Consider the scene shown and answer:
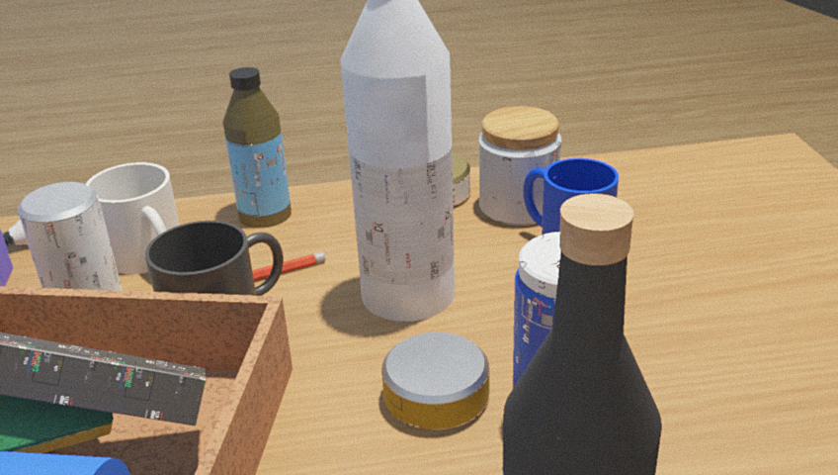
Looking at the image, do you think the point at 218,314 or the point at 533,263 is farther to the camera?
the point at 218,314

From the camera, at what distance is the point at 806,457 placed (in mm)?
661

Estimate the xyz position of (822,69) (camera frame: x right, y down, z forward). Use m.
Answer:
(1.405, -0.583, 3.164)

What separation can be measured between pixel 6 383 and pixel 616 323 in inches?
16.76

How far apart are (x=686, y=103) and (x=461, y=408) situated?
249.6 cm

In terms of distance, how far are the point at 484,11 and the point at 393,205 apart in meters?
3.24

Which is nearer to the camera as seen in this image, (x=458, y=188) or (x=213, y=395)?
(x=213, y=395)

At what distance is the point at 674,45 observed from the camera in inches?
134.76

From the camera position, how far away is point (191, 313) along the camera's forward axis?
0.74m

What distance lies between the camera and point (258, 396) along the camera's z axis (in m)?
0.67

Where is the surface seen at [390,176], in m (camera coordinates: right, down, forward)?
(-0.023, -0.050, 0.741)

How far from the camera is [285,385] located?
74.4 cm

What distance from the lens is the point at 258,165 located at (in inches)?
36.53

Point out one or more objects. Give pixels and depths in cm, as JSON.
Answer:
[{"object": "jar", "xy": [514, 158], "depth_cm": 90.4}, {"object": "bottle", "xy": [256, 152], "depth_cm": 92.0}]

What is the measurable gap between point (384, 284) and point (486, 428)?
169mm

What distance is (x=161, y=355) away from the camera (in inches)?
30.11

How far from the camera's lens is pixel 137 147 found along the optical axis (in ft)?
9.34

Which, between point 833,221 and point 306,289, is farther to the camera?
point 833,221
